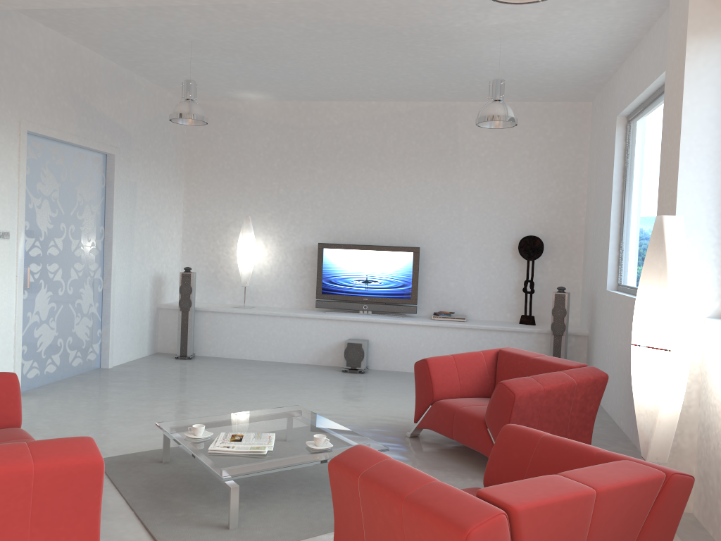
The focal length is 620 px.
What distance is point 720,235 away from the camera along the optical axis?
374 centimetres

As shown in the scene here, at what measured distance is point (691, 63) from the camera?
3.74 meters

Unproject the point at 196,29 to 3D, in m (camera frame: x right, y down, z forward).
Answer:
(-1.54, -2.26, 5.86)

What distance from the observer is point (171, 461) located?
14.0 ft

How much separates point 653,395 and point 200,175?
6994 millimetres

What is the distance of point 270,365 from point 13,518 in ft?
18.1

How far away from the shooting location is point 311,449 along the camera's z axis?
3.80 metres

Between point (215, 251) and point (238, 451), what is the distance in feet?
18.2

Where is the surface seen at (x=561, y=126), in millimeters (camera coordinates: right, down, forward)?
(2572, -1843, 7990)

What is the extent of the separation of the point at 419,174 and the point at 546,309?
2.42 m

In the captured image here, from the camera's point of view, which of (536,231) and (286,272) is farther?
(286,272)

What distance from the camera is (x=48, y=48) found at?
600cm

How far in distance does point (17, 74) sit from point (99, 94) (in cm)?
126

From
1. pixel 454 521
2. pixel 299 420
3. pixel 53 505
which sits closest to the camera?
pixel 454 521

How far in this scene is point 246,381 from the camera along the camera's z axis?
6893 mm

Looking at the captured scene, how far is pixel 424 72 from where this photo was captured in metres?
6.94

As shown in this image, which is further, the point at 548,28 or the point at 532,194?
the point at 532,194

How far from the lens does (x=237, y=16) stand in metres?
5.46

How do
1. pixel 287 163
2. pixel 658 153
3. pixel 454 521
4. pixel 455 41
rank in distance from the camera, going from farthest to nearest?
pixel 287 163
pixel 455 41
pixel 658 153
pixel 454 521

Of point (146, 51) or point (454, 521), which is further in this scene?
point (146, 51)

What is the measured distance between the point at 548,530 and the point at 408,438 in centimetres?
306

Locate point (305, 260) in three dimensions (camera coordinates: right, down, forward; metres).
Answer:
(-0.76, -0.13, 8.64)

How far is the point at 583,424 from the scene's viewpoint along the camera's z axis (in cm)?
445
